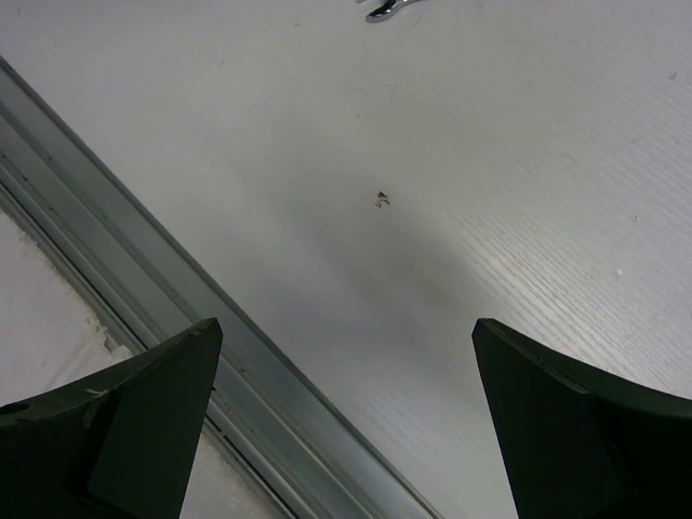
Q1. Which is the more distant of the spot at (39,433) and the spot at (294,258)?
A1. the spot at (294,258)

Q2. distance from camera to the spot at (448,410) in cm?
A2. 25.0 centimetres

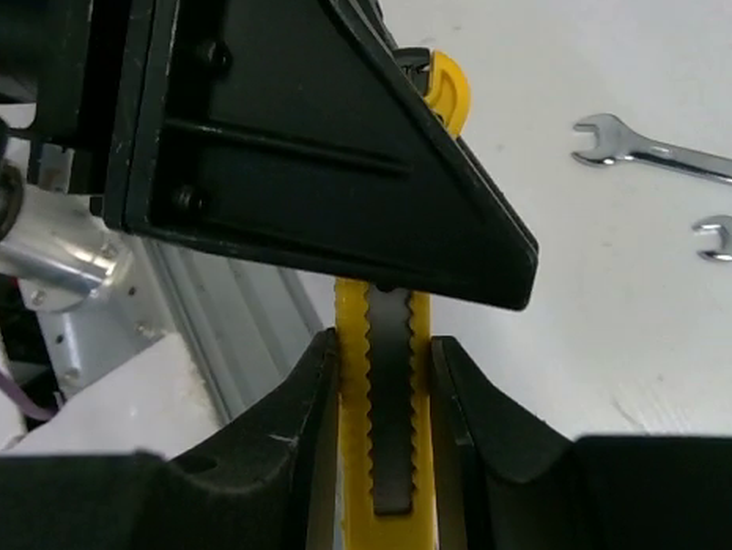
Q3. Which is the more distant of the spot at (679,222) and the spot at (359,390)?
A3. the spot at (679,222)

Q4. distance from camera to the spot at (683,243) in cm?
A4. 32.4 centimetres

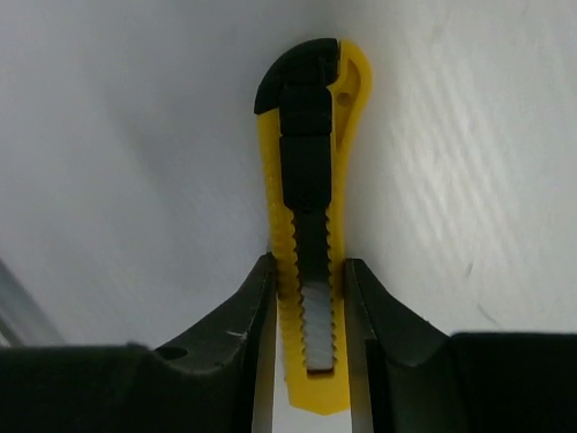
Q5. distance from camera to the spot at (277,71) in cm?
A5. 11.9 centimetres

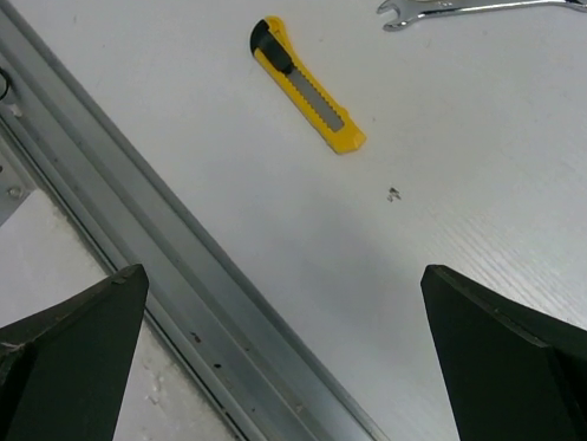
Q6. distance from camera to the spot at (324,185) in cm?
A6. 33.1 centimetres

